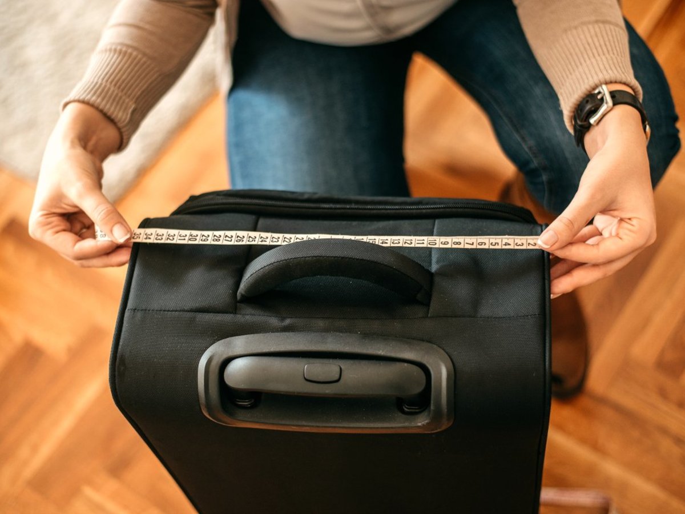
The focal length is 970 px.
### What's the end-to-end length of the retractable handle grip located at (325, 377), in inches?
I'd guess 5.9 inches.

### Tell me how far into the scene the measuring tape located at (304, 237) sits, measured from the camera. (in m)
0.795 meters or so.

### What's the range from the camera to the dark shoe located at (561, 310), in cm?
That's 119.6 centimeters.

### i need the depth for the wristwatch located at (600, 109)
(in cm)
Roughly 84.3 centimeters.

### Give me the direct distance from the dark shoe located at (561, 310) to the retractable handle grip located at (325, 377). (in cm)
55.7 centimeters or so.

